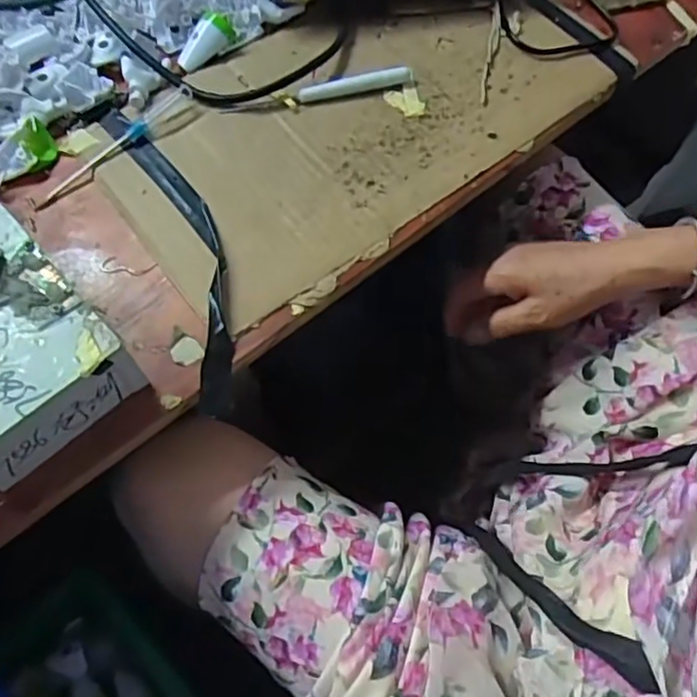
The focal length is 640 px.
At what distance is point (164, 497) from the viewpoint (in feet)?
1.278

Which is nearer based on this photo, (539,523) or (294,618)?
(294,618)

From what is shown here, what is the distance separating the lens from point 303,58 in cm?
46.0

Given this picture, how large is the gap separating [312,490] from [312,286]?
5.16 inches

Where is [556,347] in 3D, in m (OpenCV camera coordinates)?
(0.162, 0.000, 0.497)

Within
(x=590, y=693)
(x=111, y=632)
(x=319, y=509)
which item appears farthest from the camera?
(x=111, y=632)

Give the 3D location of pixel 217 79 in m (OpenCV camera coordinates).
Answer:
(-0.092, -0.189, 0.447)

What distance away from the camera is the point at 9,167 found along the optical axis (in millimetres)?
414

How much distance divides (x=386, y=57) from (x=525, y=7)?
4.67 inches

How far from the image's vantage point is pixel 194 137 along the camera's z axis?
43.4 cm

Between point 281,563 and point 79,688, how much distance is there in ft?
0.943

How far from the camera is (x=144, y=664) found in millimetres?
501

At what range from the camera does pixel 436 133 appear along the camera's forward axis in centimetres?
43.8

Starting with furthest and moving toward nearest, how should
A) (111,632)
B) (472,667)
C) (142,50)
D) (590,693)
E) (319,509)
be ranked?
1. (111,632)
2. (142,50)
3. (319,509)
4. (472,667)
5. (590,693)

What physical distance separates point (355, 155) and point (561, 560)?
292 mm

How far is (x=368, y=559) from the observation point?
38.0cm

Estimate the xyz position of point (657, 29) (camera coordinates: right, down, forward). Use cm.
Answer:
(23.8, -24.5, 48.9)

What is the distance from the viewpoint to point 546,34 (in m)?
0.478

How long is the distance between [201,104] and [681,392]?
1.263 ft

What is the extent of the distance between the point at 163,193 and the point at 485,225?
9.80 inches

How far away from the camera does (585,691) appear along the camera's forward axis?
0.299 metres

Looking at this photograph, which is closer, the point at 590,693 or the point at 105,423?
the point at 590,693

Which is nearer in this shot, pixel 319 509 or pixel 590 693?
pixel 590 693
